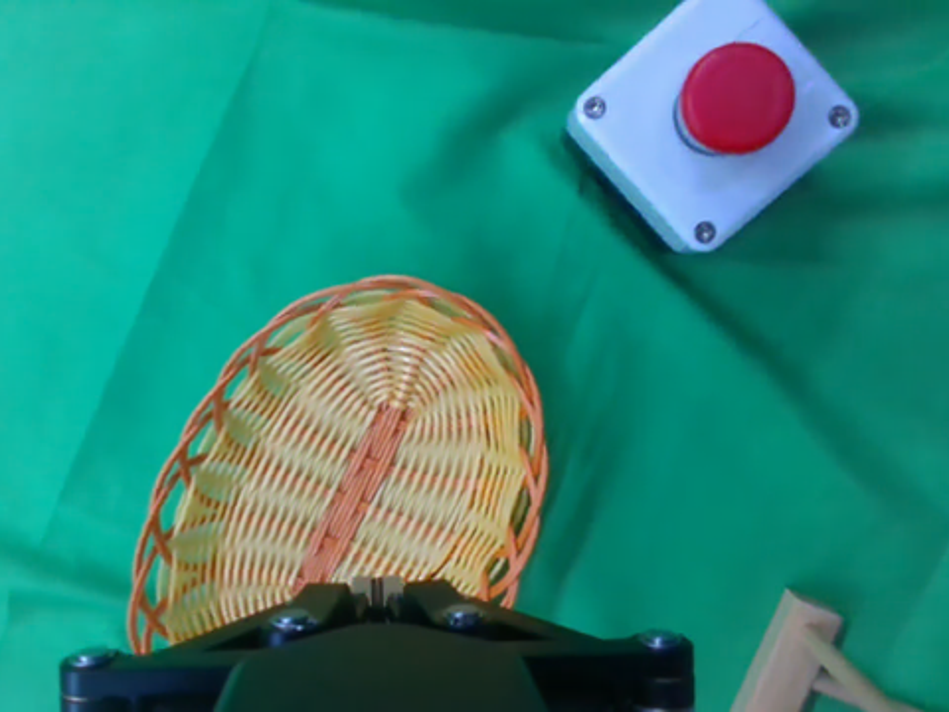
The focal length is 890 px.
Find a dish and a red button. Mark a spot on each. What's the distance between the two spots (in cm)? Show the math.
Dish: pixel (346, 455), depth ≈ 38.6 cm
Red button: pixel (712, 119), depth ≈ 28.2 cm
Gap in the image plane ≈ 16.9 cm
Depth gap = 38.6 - 28.2 = 10.4 cm
Total distance = √(gap in the image plane² + depth gap²) = √(16.9² + 10.4²) = 19.8 cm
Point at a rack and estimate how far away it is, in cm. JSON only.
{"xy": [793, 663], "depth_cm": 37.7}
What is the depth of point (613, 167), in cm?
31.8
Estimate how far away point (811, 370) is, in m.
0.377
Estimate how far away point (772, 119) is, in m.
0.280
